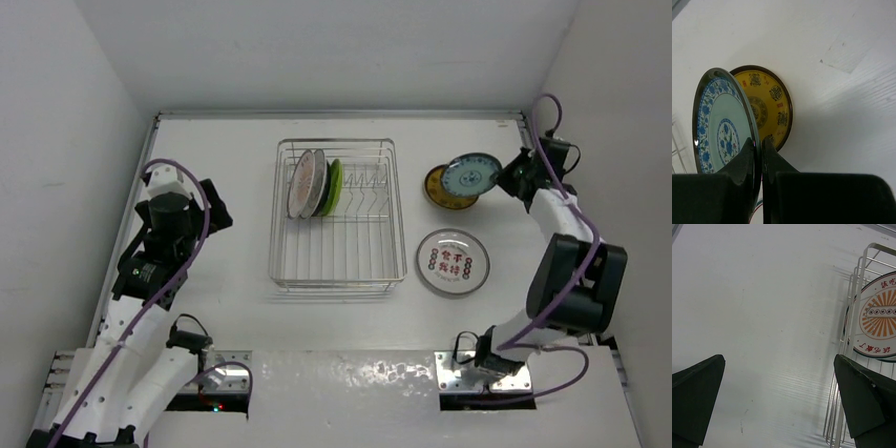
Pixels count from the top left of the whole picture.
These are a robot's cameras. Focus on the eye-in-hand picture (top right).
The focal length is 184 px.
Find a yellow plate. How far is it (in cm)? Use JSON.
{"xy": [771, 104], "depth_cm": 27.5}
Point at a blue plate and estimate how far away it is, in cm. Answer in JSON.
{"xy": [722, 128], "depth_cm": 19.4}
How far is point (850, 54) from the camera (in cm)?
23.2
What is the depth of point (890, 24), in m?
0.211
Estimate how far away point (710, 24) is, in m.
0.340
